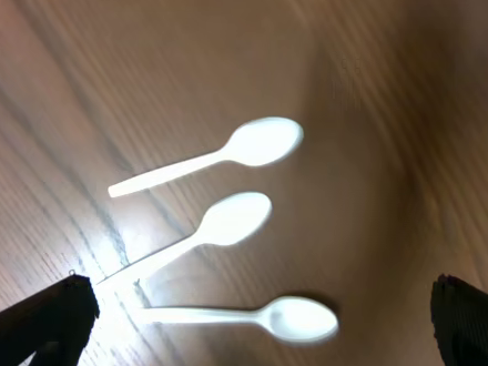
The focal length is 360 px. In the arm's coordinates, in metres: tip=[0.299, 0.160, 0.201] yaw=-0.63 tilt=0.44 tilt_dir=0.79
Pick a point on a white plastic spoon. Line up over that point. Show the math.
White plastic spoon: pixel (294, 317)
Where the gripper would land: (239, 203)
Offset right in the image ≈ 0.048 m
Offset up in the image ≈ -0.098 m
Image right, in the arm's axes = (cos(yaw), sin(yaw)) = (cos(-0.63), sin(-0.63)) = (0.808, -0.589)
Image up, in the arm's axes = (-sin(yaw), cos(yaw)) = (0.589, 0.808)
Move = offset right × image right + offset up × image up = 0.048 × (0.808, -0.589) + (-0.098) × (0.589, 0.808) = (-0.019, -0.107) m
Goal = tip + move = (0.299, 0.160) + (-0.019, -0.107) = (0.280, 0.053) m
Distance to move = √((-0.019)² + (-0.107)²) = 0.109 m
Lined up to begin with (within 0.02 m)? 0.109 ≥ 0.02, so no
